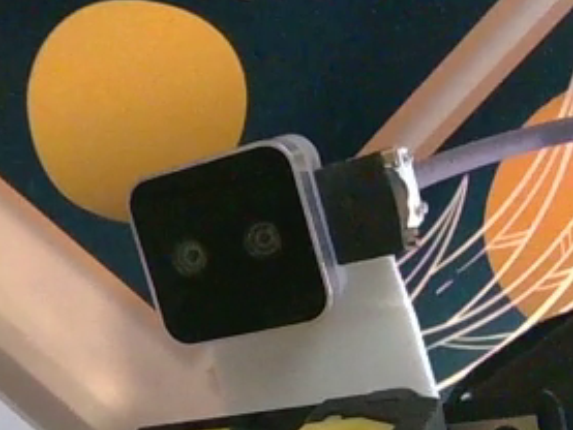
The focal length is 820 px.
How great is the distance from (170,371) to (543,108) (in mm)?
355

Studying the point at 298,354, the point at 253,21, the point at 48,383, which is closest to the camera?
the point at 298,354

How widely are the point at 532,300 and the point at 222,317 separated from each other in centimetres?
52.0

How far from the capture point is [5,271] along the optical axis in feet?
2.221

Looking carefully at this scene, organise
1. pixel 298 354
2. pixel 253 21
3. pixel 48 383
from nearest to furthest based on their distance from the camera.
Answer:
1. pixel 298 354
2. pixel 253 21
3. pixel 48 383

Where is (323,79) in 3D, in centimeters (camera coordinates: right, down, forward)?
(2.6, -10.2, 64.5)

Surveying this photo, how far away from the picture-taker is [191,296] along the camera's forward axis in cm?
19.5

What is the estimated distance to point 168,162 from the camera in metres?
0.658

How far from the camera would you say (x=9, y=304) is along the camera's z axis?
0.682 m

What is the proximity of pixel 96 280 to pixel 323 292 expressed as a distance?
51.8 centimetres

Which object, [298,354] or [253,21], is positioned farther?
[253,21]

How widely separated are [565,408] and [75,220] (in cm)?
50.6

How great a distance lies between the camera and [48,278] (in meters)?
0.678

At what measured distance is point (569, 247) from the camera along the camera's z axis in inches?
26.09

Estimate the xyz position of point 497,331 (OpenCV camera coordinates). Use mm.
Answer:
(163, 93, 676)

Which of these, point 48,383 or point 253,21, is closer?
point 253,21

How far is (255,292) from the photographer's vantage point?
0.192 metres

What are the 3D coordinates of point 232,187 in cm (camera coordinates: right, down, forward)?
(-1.3, -0.6, 18.9)

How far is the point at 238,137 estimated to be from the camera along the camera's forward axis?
65.4cm

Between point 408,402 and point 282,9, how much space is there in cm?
51.4

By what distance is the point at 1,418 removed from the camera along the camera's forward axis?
584 mm

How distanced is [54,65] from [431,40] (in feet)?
0.948
